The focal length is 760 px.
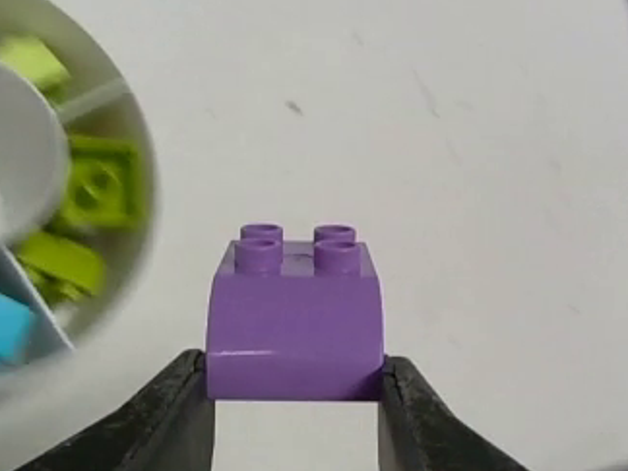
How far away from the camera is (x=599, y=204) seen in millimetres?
605

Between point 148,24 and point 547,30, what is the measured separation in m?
0.34

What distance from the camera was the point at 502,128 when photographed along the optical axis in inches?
21.88

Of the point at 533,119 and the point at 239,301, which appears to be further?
the point at 533,119

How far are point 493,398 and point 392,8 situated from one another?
0.27m

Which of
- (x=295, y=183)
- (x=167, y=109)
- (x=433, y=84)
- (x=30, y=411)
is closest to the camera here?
(x=30, y=411)

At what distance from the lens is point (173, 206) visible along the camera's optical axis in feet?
1.31

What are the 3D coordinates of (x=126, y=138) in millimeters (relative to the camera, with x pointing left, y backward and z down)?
(73, -302, -37)

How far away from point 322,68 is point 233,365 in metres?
0.35

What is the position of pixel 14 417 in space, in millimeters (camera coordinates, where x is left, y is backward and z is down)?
(135, -338, 82)

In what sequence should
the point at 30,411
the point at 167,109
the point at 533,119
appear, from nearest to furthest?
the point at 30,411
the point at 167,109
the point at 533,119

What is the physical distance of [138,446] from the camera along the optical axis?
9.4 centimetres

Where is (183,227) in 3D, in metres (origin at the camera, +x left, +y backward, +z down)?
(0.068, -0.402, -0.004)

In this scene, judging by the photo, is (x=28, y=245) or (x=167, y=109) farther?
(x=167, y=109)

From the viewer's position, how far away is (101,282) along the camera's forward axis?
29.4cm

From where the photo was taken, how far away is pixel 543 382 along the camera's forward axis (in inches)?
20.95

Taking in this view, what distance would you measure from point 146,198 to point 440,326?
0.25 m

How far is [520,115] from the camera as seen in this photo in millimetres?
570

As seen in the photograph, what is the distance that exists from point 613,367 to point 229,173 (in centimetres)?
34.7

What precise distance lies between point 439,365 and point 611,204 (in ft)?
0.77

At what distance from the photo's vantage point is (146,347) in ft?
1.24

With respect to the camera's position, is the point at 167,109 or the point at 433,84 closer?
the point at 167,109

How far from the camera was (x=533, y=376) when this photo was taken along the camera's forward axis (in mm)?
528
